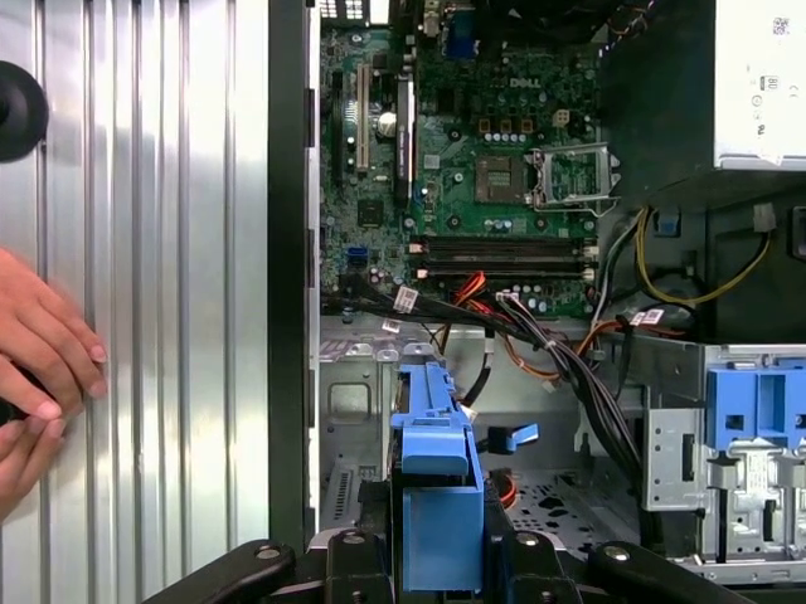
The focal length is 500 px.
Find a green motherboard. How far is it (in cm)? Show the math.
Location: (488, 116)
Opposite edges: (455, 287), (461, 56)
Apparent span = √((461 - 455)² + (287 - 56)²) = 231 px
True span ≈ 19.8 cm
Depth = focal length · true span / apparent span = 500 · 19.8 / 231 = 42.9 cm
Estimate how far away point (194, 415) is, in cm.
43.5
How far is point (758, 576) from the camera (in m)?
0.295
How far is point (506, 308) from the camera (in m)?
0.380
